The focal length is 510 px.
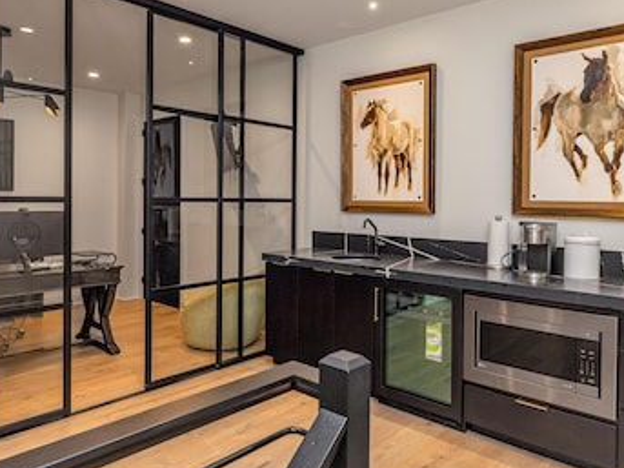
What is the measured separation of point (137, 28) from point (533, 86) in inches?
102

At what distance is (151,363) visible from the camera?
356 centimetres

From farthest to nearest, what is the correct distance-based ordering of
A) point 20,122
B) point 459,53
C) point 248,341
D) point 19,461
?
1. point 248,341
2. point 459,53
3. point 20,122
4. point 19,461

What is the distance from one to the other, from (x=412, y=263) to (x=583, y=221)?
105 centimetres

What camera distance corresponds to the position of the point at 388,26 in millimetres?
3833

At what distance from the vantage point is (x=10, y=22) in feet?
8.98

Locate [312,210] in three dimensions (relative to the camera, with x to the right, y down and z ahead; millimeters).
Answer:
(-2, -214, 4452)

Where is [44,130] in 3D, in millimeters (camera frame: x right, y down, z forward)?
(-1551, -605, 2924)

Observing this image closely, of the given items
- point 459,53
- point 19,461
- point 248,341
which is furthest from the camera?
point 248,341

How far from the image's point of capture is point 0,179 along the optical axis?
276cm

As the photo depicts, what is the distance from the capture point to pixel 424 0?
334cm

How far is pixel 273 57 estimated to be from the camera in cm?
429

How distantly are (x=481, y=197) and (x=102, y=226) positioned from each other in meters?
4.46

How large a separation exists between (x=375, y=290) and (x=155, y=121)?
1.88 metres

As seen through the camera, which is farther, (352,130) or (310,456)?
(352,130)

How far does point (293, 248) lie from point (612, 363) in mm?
2659

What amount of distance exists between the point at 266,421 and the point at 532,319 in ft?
5.32

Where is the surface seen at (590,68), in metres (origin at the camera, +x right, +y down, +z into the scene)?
(1.58, -0.95, 2.89)

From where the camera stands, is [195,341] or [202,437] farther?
[195,341]

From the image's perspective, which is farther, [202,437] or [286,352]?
[286,352]

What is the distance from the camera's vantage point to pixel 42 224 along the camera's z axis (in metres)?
2.98

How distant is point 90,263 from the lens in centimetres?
402

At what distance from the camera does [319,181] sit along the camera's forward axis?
14.4 ft
